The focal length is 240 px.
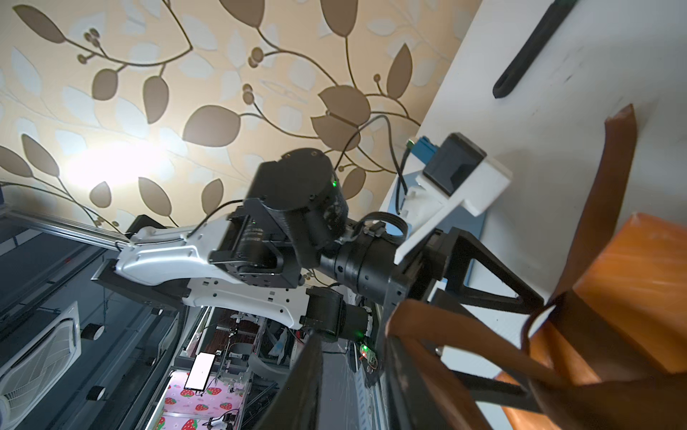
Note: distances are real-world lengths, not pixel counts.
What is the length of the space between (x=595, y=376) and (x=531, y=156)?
0.22m

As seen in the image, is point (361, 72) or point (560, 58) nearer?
point (560, 58)

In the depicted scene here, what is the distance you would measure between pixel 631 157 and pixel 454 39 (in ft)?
1.72

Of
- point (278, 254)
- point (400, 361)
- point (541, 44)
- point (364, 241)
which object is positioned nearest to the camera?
point (400, 361)

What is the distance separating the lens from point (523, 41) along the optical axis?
33.6 centimetres

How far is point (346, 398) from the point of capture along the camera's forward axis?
0.51m

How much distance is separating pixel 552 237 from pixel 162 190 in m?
0.89

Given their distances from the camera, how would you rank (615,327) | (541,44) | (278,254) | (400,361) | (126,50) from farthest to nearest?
(126,50)
(541,44)
(278,254)
(615,327)
(400,361)

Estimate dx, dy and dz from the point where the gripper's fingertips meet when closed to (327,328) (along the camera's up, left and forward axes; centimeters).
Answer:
(-15.7, 4.2, 35.9)

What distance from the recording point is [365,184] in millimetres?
746

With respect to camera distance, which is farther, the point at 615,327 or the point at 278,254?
the point at 278,254

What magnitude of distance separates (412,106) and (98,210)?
967 millimetres

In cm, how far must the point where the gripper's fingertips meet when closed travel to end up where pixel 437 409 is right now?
4.1

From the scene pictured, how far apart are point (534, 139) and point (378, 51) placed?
1.449 feet

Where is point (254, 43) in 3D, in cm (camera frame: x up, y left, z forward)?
(36.2, 21.9, 55.8)

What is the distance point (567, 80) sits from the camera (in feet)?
0.84

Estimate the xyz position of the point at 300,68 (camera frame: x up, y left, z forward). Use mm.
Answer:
(324, 119, 588)

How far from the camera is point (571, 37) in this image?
0.874ft

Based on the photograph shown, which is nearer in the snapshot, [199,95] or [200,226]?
[200,226]

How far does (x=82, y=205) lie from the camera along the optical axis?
71.4 centimetres

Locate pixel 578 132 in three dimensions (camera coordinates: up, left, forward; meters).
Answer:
(0.070, -0.219, 0.229)

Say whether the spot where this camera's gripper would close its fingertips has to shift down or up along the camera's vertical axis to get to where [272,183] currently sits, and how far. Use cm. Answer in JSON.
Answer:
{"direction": "up", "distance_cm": 7.0}

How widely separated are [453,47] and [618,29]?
1.389 ft

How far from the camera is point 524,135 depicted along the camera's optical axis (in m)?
0.28

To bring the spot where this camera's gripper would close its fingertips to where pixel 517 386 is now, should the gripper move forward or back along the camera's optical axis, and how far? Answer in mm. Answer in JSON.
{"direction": "forward", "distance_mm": 46}

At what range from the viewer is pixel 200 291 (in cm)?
39.2

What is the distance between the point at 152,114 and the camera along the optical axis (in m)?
0.61
